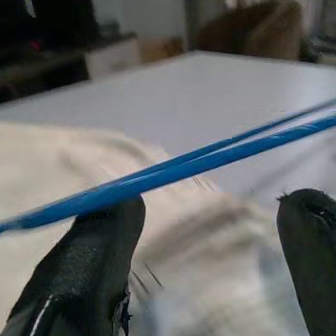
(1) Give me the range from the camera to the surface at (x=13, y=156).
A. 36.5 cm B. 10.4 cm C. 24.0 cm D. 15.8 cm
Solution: A
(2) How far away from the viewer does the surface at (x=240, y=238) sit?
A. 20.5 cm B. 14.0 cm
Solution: A
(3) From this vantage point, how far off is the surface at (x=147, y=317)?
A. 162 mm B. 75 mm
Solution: A
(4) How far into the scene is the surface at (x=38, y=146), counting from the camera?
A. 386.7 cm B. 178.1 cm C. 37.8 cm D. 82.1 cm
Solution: C
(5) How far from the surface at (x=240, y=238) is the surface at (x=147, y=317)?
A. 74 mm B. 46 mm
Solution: A
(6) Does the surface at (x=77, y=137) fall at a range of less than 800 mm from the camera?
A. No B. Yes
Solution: B
